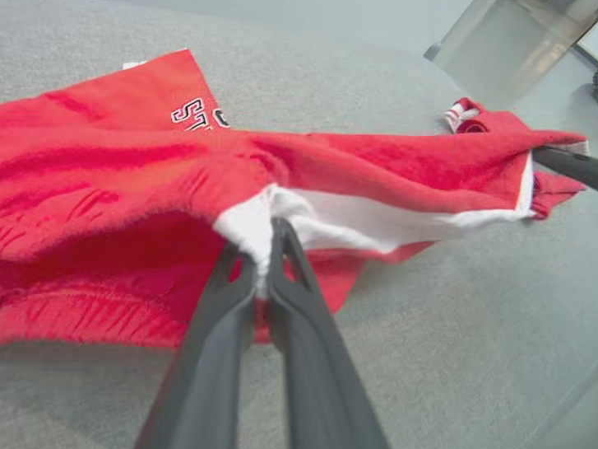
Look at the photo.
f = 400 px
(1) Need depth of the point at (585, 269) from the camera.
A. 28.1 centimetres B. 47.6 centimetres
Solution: B
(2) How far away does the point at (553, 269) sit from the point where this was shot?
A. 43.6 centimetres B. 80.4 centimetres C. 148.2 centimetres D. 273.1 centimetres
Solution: A
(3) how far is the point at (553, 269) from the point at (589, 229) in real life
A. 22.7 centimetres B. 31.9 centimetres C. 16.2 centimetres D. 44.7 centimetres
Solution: C
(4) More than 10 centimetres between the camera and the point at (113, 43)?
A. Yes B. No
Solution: A
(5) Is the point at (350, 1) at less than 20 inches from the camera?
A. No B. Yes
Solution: A
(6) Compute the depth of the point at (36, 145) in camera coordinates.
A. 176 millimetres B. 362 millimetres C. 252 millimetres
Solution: A
